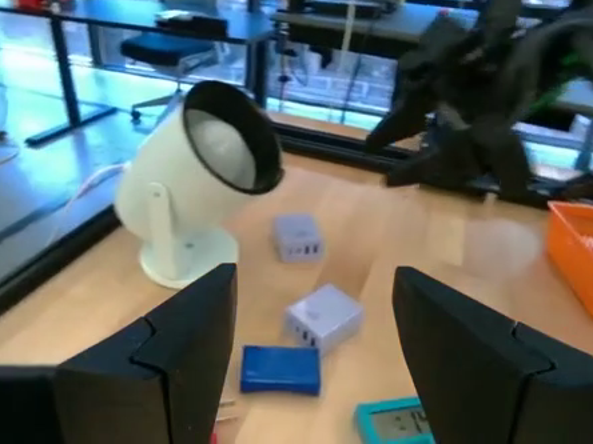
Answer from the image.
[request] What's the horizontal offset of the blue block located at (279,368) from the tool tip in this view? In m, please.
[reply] Left 0.006 m.
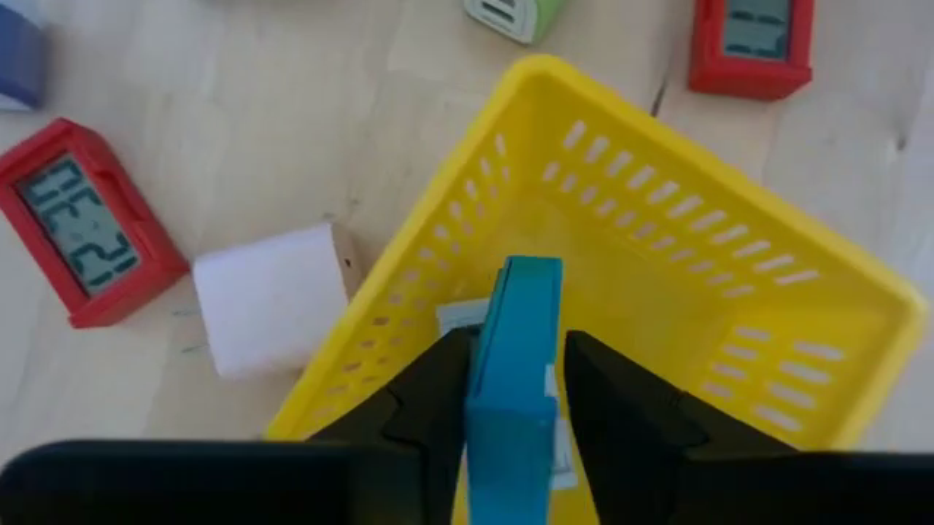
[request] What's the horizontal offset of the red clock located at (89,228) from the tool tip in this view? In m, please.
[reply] Left 0.136 m.
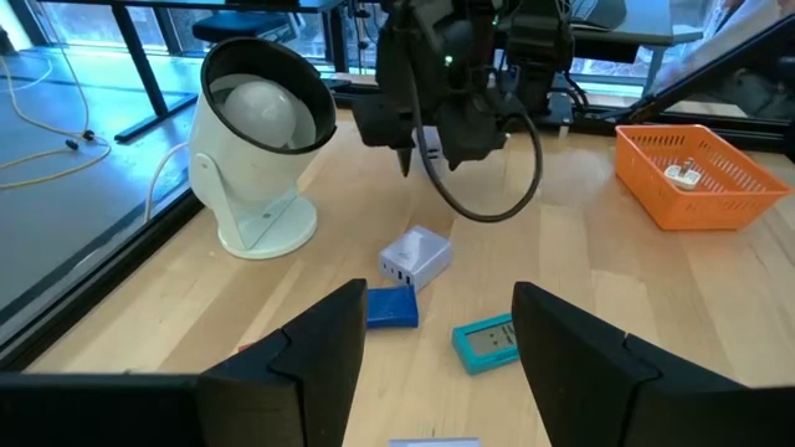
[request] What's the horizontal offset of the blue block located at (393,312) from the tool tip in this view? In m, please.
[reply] Left 0.017 m.
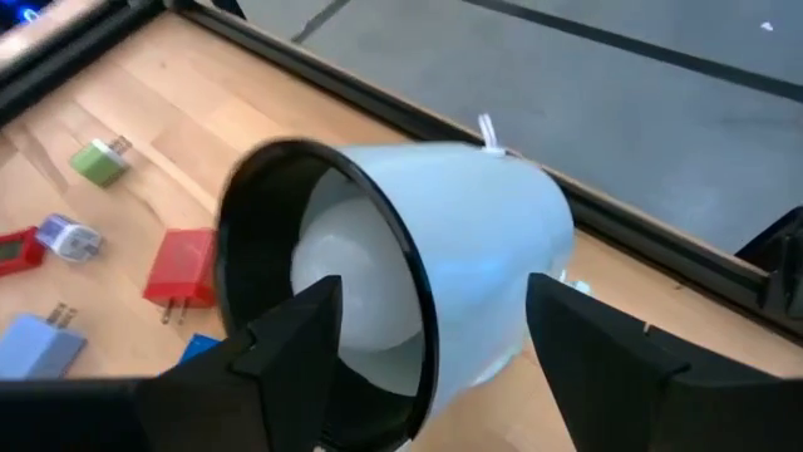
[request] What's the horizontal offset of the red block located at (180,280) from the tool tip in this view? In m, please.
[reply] Left 0.171 m.
